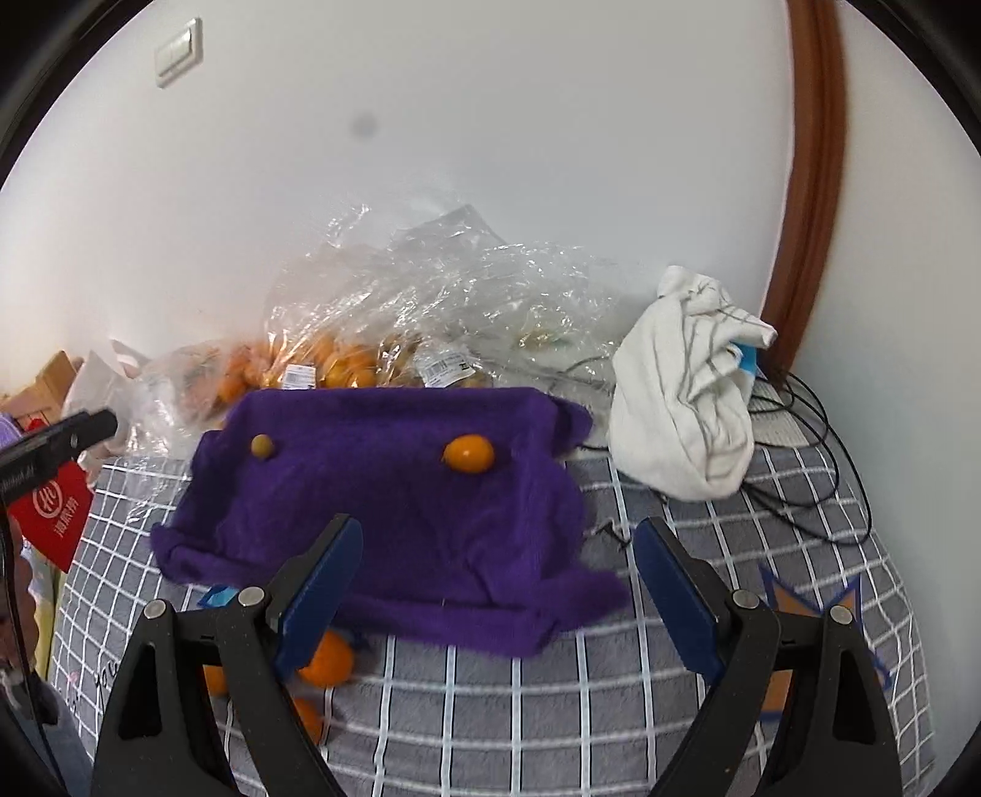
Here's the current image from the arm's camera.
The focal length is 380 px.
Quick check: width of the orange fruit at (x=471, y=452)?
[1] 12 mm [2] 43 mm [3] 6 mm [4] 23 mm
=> 2
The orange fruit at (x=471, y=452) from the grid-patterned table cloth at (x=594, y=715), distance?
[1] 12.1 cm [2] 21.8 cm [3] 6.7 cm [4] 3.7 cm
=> 2
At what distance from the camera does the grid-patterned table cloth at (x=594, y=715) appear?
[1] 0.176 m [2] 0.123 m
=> 1
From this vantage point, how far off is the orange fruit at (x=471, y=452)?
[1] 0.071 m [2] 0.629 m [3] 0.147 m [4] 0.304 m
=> 4
